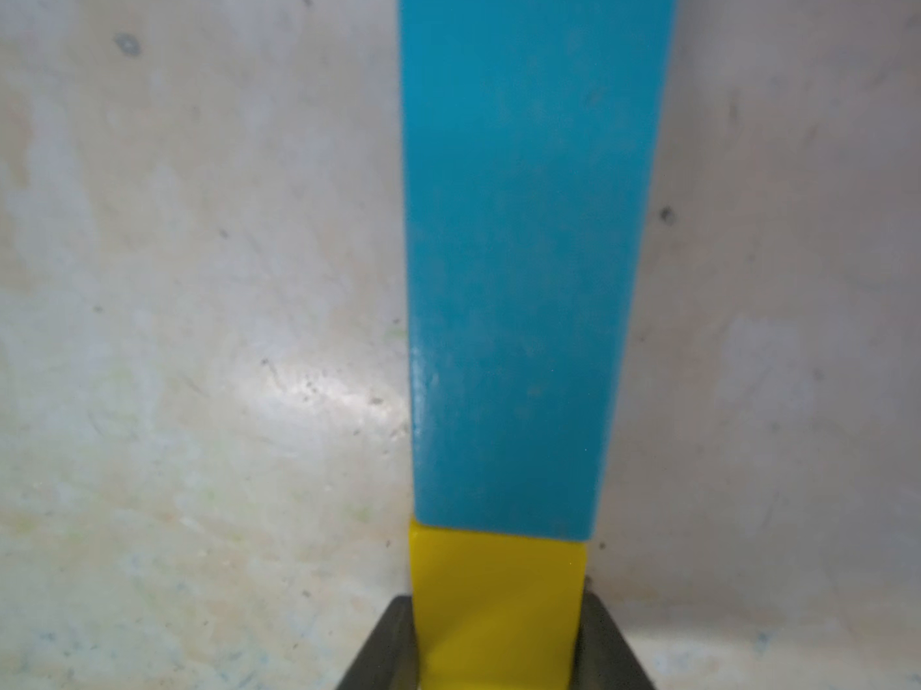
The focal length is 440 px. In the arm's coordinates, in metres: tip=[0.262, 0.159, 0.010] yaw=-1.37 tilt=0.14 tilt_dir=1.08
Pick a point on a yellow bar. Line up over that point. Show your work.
Yellow bar: at (497, 636)
Spot straight below the gripper: (500, 605)
Error right in the picture ≈ 0.001 m
Error up in the picture ≈ 0.006 m (as if seen from straight overhead; perspective puts the point's pixel below the landing spot)
Picture right, in the arm's axes = (cos(yaw), sin(yaw)) = (cos(-1.37), sin(-1.37)) = (0.199, -0.980)
Picture up, in the arm's axes = (-sin(yaw), cos(yaw)) = (0.980, 0.199)
Move = error right × picture right + error up × picture up = 0.001 × (0.199, -0.980) + 0.006 × (0.980, 0.199) = (0.006, 0.000) m
New position = tip + move = (0.262, 0.159) + (0.006, 0.000) = (0.268, 0.159) m
Length of the move = √(0.006² + 0.000²) = 0.006 m
Lined up before moving (within 0.02 m)? 0.006 < 0.02, so yes
